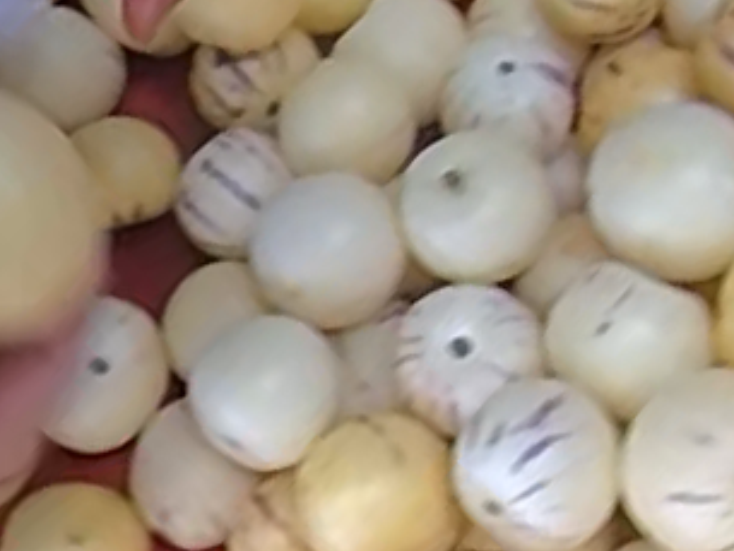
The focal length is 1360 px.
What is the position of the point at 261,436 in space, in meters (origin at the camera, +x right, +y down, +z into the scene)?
(-0.034, 0.051, 0.433)

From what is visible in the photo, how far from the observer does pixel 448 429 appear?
432 millimetres

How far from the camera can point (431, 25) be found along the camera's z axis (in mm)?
506

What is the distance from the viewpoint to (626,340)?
40.0cm

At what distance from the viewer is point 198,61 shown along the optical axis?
49.3 cm

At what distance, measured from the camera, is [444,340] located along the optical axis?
0.433 metres

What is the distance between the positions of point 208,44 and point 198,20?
0.015 metres

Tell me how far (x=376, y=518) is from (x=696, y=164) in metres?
0.145

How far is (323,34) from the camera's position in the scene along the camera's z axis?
50.6 cm

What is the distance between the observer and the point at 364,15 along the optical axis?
19.88 inches

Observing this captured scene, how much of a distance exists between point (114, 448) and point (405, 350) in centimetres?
11.5

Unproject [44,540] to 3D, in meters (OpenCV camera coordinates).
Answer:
(-0.109, 0.089, 0.462)

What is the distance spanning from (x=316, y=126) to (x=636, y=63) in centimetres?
11.3

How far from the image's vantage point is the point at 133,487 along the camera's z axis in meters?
0.469

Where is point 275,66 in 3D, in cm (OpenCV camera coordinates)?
(-3.3, -7.6, 48.8)

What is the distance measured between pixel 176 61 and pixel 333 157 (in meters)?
0.081

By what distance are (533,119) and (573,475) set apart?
5.35 inches

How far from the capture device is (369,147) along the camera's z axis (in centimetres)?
47.2
